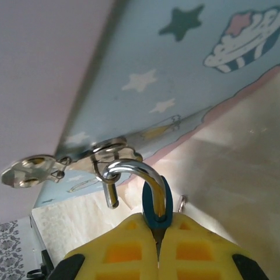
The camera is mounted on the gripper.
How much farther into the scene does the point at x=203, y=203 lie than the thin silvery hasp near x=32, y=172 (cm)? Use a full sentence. Relative to the camera, the point at x=203, y=203 is deeper than the thin silvery hasp near x=32, y=172 by 3 centimetres.
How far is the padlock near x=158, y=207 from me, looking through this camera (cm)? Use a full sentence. The padlock near x=158, y=207 has a depth from the camera of 8 centimetres.
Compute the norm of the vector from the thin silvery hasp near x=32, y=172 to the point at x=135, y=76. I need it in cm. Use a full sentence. The thin silvery hasp near x=32, y=172 and the point at x=135, y=76 are 4 centimetres apart.
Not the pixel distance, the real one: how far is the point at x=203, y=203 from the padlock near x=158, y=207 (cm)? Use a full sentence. Taking depth into account, the point at x=203, y=203 and the padlock near x=158, y=207 are 3 centimetres apart.
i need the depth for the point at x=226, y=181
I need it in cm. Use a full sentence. The point at x=226, y=181 appears at a camera distance of 9 centimetres.
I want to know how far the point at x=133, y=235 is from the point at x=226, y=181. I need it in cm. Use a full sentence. The Euclidean distance from the point at x=133, y=235 to the point at x=226, y=181 measures 4 centimetres.
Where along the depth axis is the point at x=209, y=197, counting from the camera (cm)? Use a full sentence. The camera is separated from the point at x=209, y=197 by 10 centimetres.
